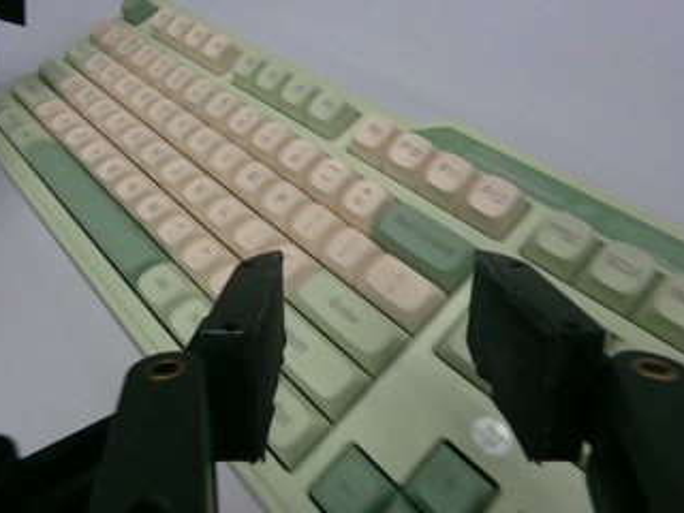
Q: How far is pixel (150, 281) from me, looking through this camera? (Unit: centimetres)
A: 18 centimetres
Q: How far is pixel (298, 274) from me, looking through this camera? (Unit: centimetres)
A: 17 centimetres
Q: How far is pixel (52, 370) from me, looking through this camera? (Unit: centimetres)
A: 19 centimetres
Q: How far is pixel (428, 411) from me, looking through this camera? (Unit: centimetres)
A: 14 centimetres
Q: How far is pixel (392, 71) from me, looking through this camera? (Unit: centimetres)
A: 27 centimetres
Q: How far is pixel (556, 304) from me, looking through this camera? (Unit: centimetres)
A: 8 centimetres
